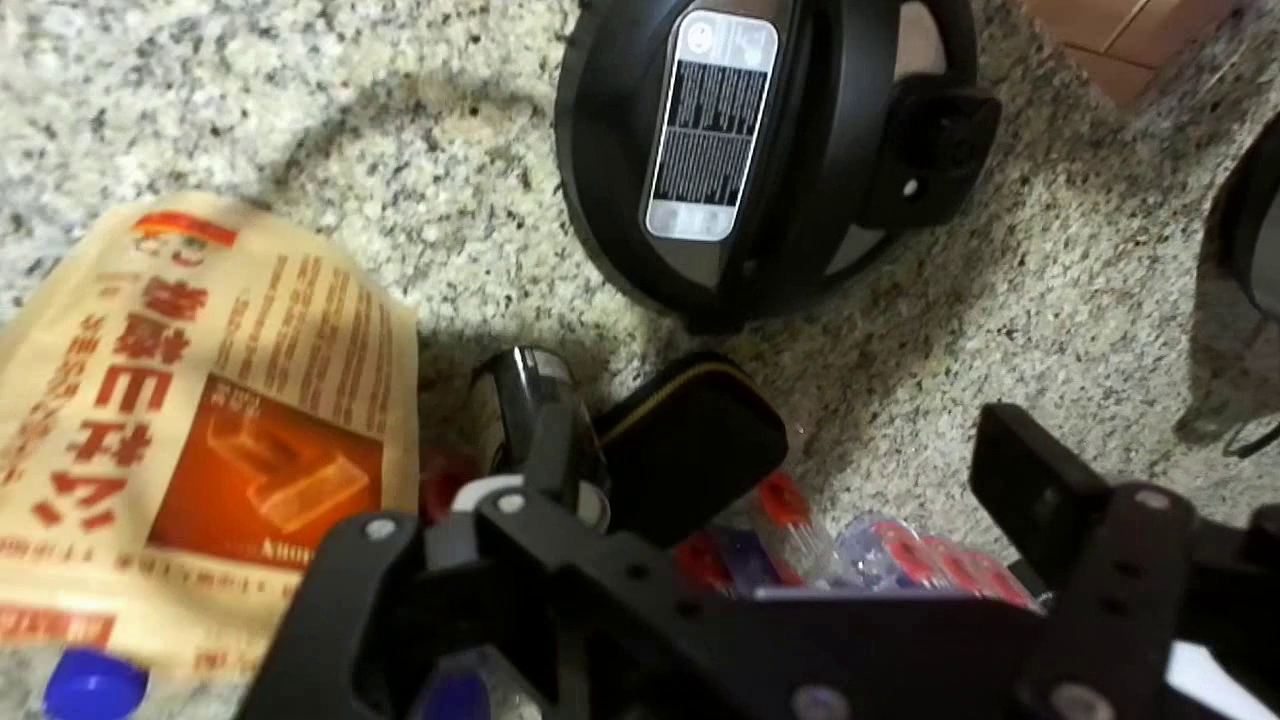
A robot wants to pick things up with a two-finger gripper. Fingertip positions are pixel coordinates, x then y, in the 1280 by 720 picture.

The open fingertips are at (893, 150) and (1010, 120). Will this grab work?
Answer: Yes

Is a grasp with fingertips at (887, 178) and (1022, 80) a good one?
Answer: Yes

